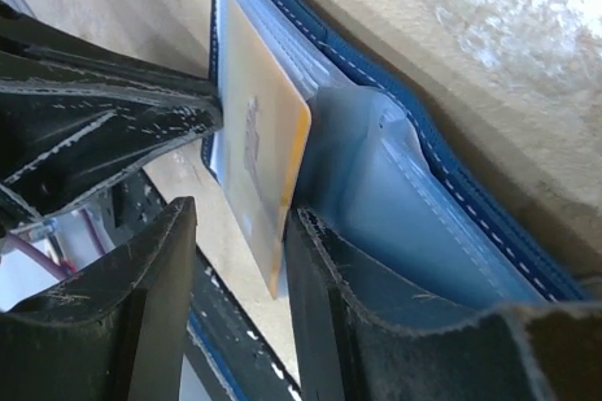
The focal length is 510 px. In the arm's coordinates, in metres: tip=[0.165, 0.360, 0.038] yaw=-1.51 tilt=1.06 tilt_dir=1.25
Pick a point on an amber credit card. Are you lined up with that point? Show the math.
Amber credit card: pixel (266, 113)
Where the gripper would land if lowered vertically: (263, 198)
Error right in the picture ~ 0.002 m
Error up in the picture ~ 0.029 m
Picture right, in the arm's axes = (cos(yaw), sin(yaw)) = (cos(-1.51), sin(-1.51)) = (0.061, -0.998)
Picture up, in the arm's axes = (-sin(yaw), cos(yaw)) = (0.998, 0.061)
Move = error right * picture right + error up * picture up = 0.002 * (0.061, -0.998) + 0.029 * (0.998, 0.061) = (0.029, 0.000) m
New position = tip + move = (0.165, 0.360) + (0.029, 0.000) = (0.194, 0.360) m
Distance to move = sqrt(0.029**2 + 0.000**2) = 0.029 m
Lined up (within 0.02 m)? 0.029 >= 0.02, so no
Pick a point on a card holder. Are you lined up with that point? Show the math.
Card holder: pixel (417, 222)
Where the gripper would land if lowered vertically: (263, 198)
Error right in the picture ~ 0.050 m
Error up in the picture ~ 0.023 m (measured in the arm's xy plane; from this camera angle, the point appears below the landing spot)
Picture right, in the arm's axes = (cos(yaw), sin(yaw)) = (cos(-1.51), sin(-1.51)) = (0.061, -0.998)
Picture up, in the arm's axes = (-sin(yaw), cos(yaw)) = (0.998, 0.061)
Move = error right * picture right + error up * picture up = 0.050 * (0.061, -0.998) + 0.023 * (0.998, 0.061) = (0.026, -0.048) m
New position = tip + move = (0.165, 0.360) + (0.026, -0.048) = (0.191, 0.312) m
Distance to move = sqrt(0.026**2 + (-0.048)**2) = 0.055 m
Lined up (within 0.02 m)? 0.055 >= 0.02, so no
